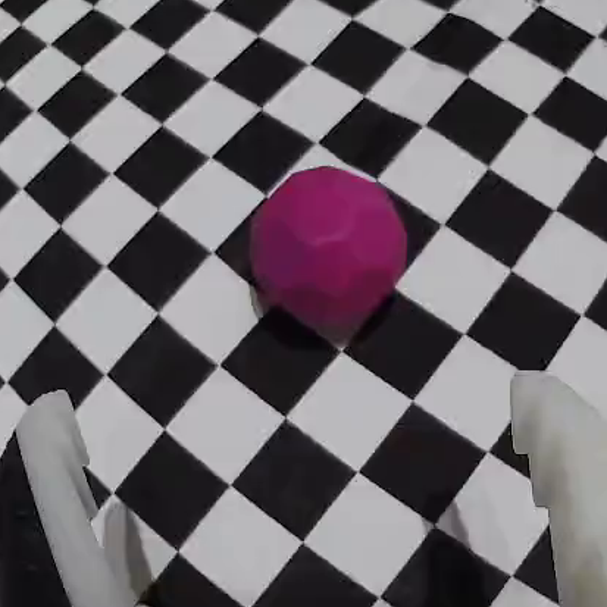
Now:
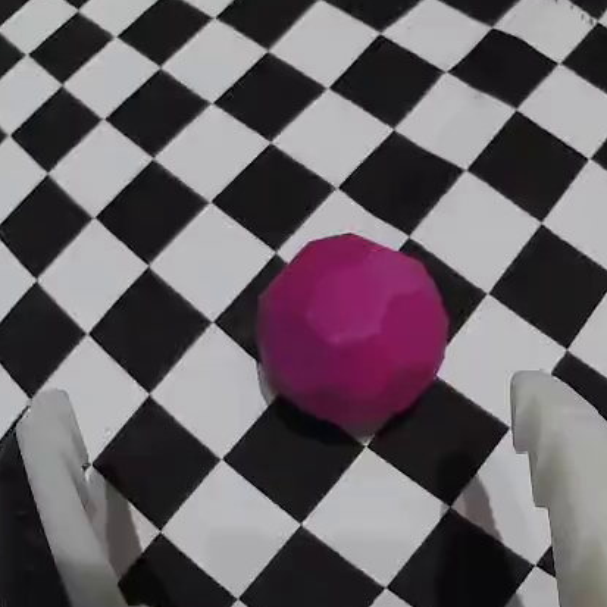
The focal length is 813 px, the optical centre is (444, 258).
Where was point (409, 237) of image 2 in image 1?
[376, 180]
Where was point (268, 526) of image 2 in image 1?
[257, 420]
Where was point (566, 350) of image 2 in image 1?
[510, 270]
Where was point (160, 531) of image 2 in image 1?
[165, 429]
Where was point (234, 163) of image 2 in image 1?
[230, 126]
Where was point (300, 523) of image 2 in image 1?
[285, 417]
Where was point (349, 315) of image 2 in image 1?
[323, 224]
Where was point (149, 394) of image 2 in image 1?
[157, 314]
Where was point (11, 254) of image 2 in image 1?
[38, 207]
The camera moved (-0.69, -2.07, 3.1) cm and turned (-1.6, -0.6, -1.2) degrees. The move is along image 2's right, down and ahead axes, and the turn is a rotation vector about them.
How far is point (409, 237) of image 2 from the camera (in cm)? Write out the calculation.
Match in image 1: (376, 180)
Lens distortion: small
Without the rotation = (376, 180) rotated by (1.6, 0.6, 1.2) degrees = (386, 156)
Disparity in y = 156 - 237 = -81 px
Pixels from centre = 156 - 258 = -102 px
Depth = (focal length × move down - pixels from centre × move ahead) / disparity = (813 × (-2.07) - (-102) × 3.1) / (-81) = (-1682.91 - (-316.2)) / (-81) = -1366.71 / (-81) = 16.9 cm
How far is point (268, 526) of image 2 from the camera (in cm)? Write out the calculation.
Match in image 1: (257, 420)
Lens distortion: too large to triangulate
Depth by eye ≈ 14.3 cm
